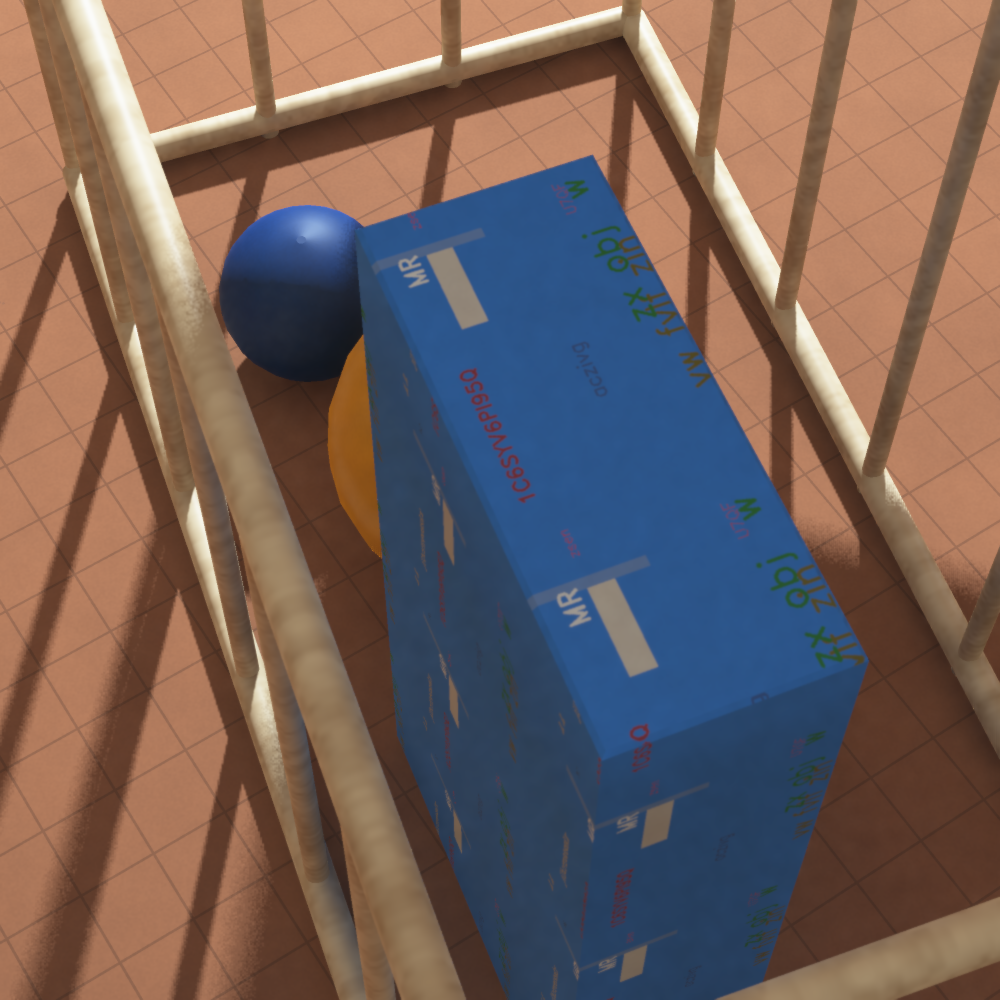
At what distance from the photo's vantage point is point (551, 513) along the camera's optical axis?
0.29 meters

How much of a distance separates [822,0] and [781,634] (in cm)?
32.9

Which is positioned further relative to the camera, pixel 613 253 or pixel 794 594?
pixel 613 253

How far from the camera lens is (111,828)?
457 mm

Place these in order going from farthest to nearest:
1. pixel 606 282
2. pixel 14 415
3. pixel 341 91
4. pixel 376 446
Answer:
pixel 341 91 → pixel 14 415 → pixel 376 446 → pixel 606 282

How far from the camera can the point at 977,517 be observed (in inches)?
19.51

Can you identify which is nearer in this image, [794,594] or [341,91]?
[794,594]

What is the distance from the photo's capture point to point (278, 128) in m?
0.55

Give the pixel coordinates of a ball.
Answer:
(294, 292)

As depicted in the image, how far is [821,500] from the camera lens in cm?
49.8

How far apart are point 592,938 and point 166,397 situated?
0.17 metres

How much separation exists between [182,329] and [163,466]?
17.9 cm

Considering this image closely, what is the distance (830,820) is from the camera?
45.8 cm

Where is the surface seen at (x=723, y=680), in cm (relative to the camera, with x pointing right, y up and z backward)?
(2.8, -2.3, -28.0)

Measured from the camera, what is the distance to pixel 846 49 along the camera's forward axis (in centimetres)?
43.9

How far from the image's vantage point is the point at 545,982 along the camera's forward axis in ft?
1.25

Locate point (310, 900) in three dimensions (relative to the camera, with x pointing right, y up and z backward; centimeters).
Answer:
(-3.8, -8.0, -44.2)

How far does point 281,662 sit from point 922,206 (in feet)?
0.82
